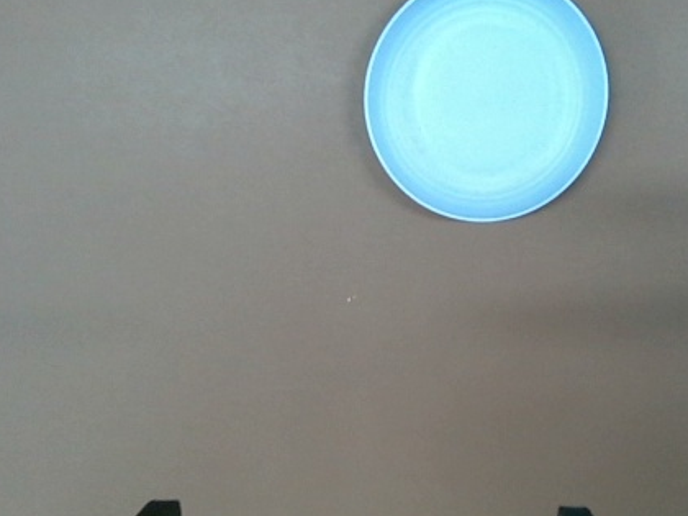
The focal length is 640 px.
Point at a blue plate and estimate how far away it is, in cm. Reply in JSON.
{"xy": [487, 84], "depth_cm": 53.3}
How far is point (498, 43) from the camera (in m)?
0.523
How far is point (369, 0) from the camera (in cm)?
52.7
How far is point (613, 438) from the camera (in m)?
0.623
